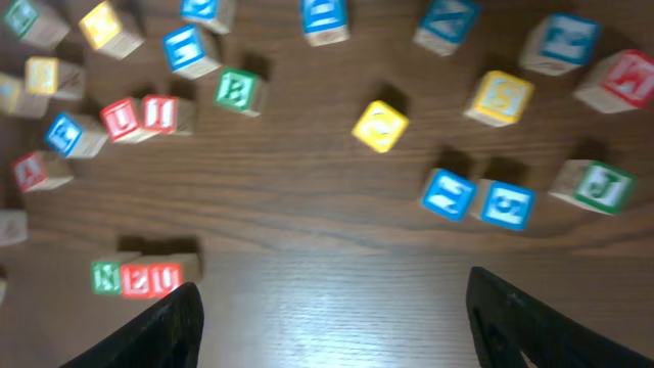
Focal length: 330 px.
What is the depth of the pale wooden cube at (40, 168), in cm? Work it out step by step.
Physical size ≈ 3.8 cm
Edges: (34, 151), (48, 189)
Apparent size = √((48 - 34)² + (189 - 151)²) = 40 px
Distance from the camera = focal length × physical size / apparent size = 330 × 3.8 / 40 = 31.4 cm
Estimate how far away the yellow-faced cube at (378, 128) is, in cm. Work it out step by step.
Physical size ≈ 3.2 cm
Edges: (368, 144), (393, 108)
Apparent size = √((393 - 368)² + (144 - 108)²) = 44 px
Distance from the camera = focal length × physical size / apparent size = 330 × 3.2 / 44 = 24.0 cm
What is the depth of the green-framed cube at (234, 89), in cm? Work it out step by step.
Physical size ≈ 3.8 cm
Edges: (218, 85), (264, 97)
Apparent size = √((264 - 218)² + (97 - 85)²) = 48 px
Distance from the camera = focal length × physical size / apparent size = 330 × 3.8 / 48 = 26.1 cm
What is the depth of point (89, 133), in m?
0.30
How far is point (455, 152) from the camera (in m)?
0.27
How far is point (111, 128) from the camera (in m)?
0.29
